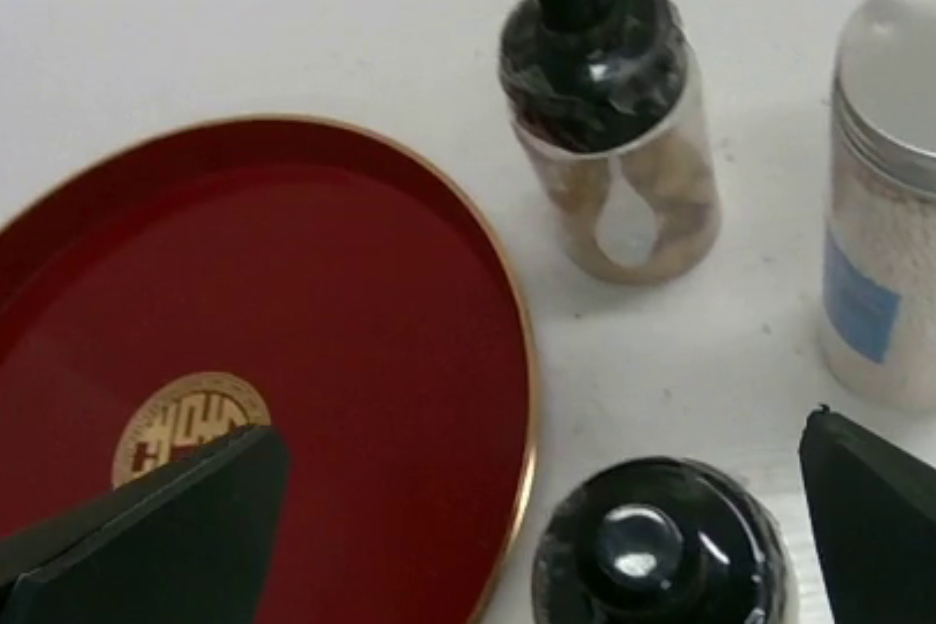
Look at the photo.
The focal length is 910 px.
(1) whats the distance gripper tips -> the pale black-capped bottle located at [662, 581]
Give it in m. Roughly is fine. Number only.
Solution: 0.04
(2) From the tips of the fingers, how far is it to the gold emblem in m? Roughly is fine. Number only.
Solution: 0.27
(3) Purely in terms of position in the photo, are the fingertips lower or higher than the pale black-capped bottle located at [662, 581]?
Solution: higher
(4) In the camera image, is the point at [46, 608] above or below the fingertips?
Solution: below
